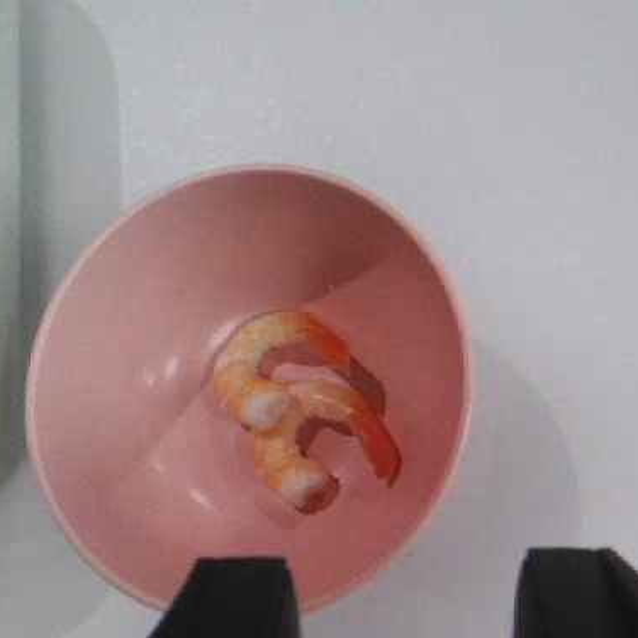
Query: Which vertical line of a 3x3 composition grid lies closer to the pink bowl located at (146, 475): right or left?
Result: Left.
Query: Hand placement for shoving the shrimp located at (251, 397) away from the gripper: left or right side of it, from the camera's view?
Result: Right.
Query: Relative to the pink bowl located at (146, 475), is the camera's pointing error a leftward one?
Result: No.
